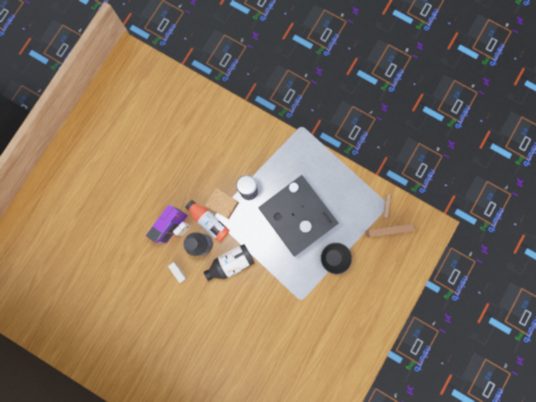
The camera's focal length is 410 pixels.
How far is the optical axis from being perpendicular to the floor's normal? roughly 83 deg
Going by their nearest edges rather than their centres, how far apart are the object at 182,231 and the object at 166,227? roughly 1cm
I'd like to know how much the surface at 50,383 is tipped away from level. roughly 90 deg
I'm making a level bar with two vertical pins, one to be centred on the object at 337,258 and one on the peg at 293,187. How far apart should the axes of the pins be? roughly 22cm
